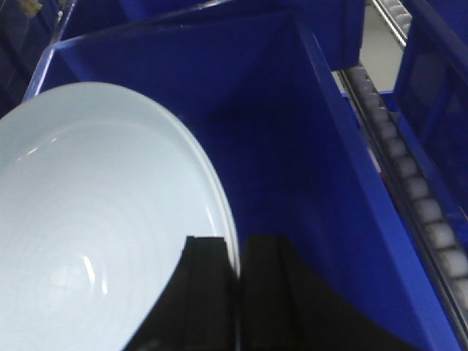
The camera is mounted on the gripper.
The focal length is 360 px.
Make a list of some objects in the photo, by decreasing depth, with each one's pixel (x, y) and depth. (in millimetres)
- metal roller track: [396, 17]; 758 mm
- blue plastic bin: [337, 25]; 580 mm
- blue plastic bin: [259, 94]; 568 mm
- blue plastic bin: [431, 91]; 495 mm
- metal roller track: [444, 259]; 441 mm

